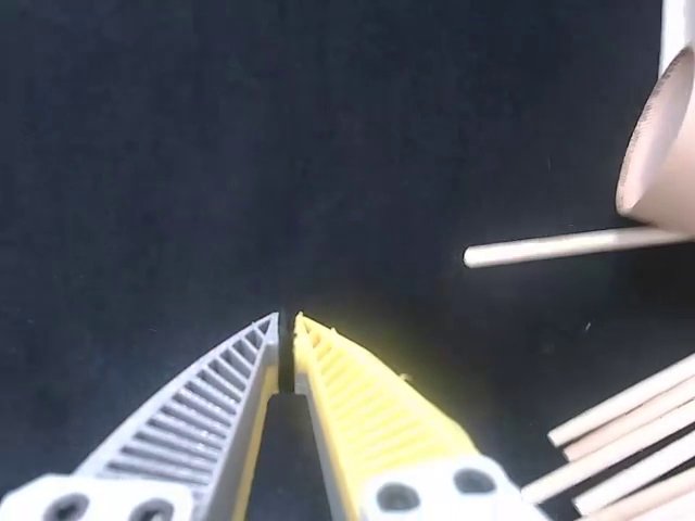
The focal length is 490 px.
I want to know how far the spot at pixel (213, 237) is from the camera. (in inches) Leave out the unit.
7.2
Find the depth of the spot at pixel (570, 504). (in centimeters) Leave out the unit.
15.9
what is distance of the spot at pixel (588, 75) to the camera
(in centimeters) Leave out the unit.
19.0
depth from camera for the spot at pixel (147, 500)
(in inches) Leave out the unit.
2.7
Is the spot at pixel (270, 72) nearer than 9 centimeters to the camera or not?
No.
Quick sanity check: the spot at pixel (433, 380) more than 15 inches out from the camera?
No.
